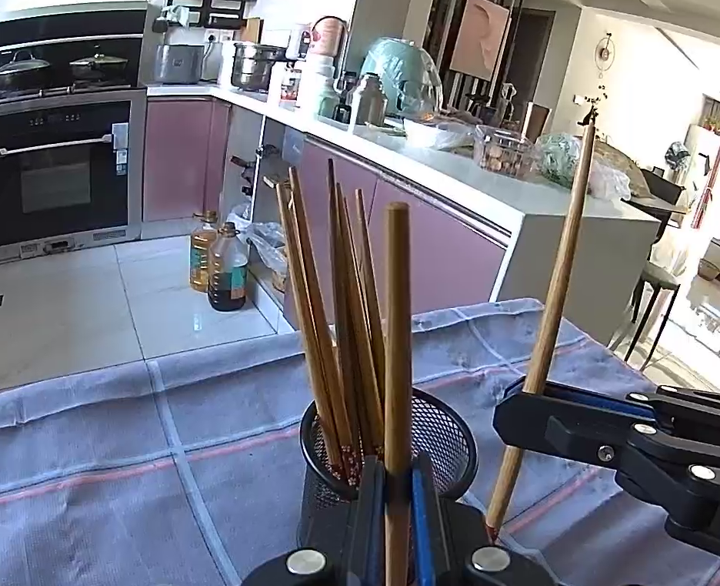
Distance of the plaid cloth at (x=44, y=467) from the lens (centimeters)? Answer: 25.7 cm
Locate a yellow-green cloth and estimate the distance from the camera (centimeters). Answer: not found
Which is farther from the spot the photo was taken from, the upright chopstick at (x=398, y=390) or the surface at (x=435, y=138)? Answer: the surface at (x=435, y=138)
